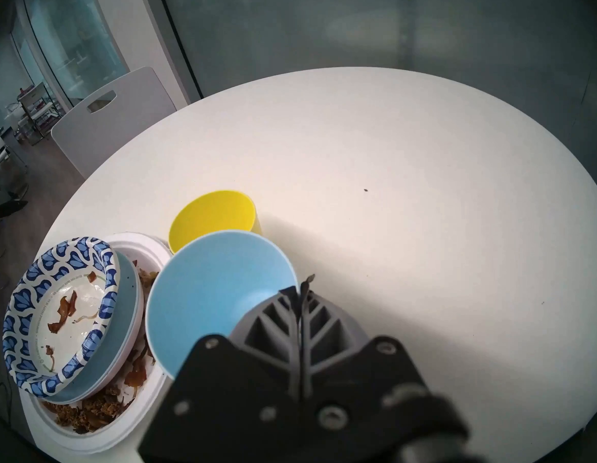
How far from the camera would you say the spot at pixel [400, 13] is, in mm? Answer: About 481 mm.
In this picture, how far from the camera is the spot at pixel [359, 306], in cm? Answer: I'd estimate 22.4 cm.
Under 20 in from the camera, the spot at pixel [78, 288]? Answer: Yes
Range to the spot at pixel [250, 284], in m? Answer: Around 0.177 m.
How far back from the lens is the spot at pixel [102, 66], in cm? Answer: Depth: 153.5 cm.
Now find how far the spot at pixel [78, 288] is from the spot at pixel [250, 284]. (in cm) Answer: ~25.0 cm
